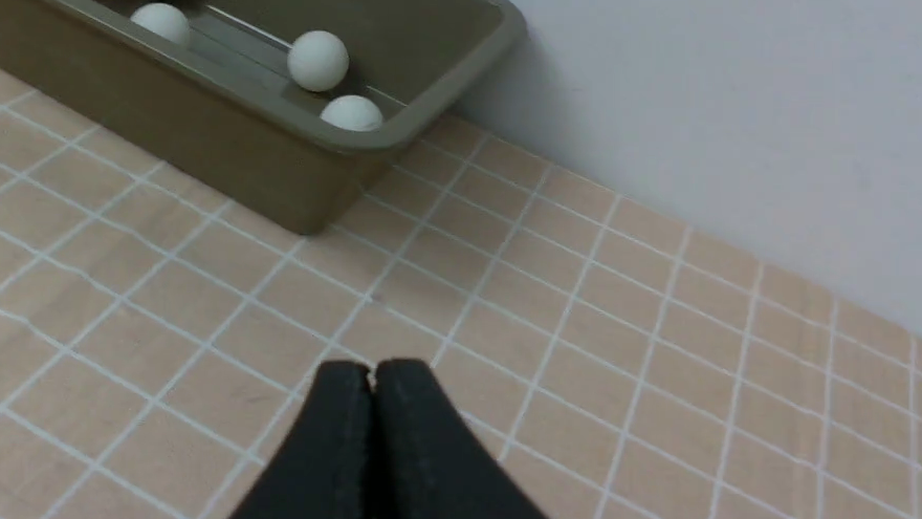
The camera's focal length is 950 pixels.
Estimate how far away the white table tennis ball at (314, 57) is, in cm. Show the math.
Real size: about 3.9 cm
Endpoints: (296, 39), (338, 82)
Size in the image = sqrt((338 - 296)^2 + (82 - 39)^2) = 60 px
Depth = focal length * real size / size in the image = 950 * 3.9 / 60 = 61.8 cm
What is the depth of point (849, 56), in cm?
53.1
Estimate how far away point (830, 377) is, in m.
0.536
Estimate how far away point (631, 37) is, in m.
0.586
